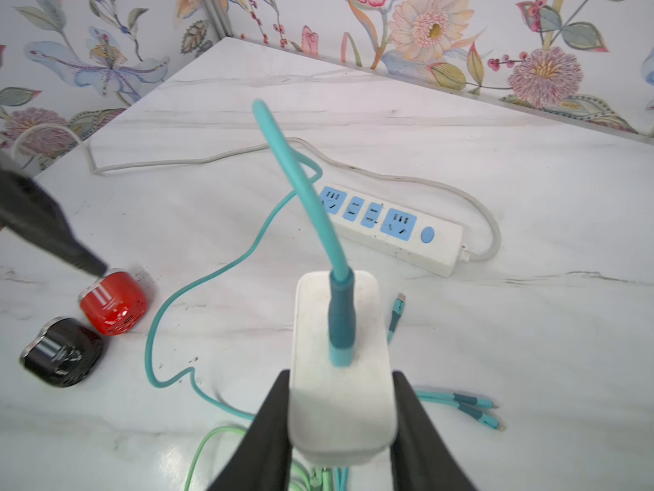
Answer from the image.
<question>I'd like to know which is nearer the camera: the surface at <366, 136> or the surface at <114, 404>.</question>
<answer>Should be the surface at <114, 404>.</answer>
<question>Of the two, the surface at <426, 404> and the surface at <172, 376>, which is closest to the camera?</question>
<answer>the surface at <426, 404></answer>
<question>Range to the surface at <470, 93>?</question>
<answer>Depth: 46.3 cm.</answer>
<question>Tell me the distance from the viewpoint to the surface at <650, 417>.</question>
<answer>That's 21.8 cm.</answer>
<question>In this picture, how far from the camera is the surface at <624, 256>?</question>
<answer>Maybe 27.8 cm.</answer>
